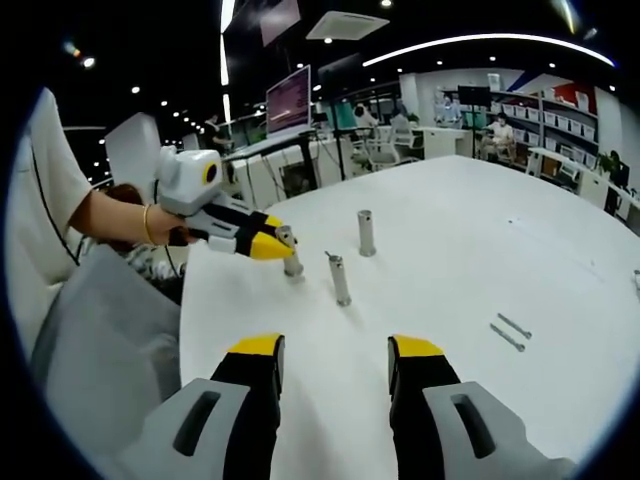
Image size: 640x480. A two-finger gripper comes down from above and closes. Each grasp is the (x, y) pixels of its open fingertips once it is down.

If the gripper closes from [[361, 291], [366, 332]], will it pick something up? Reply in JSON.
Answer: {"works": false, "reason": "misses"}

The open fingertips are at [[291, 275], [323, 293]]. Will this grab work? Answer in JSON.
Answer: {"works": false, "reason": "misses"}

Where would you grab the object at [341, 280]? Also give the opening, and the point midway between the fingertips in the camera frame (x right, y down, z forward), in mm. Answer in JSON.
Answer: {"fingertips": [[319, 288], [359, 274]], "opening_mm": 45, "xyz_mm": [10, 39, 220]}

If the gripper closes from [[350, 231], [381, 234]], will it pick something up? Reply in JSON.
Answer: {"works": true}

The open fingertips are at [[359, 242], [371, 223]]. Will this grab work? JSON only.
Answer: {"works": true}

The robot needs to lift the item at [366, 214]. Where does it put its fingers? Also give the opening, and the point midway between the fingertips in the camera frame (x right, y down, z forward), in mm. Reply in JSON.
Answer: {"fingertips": [[351, 236], [380, 229]], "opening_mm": 43, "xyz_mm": [51, -17, 295]}

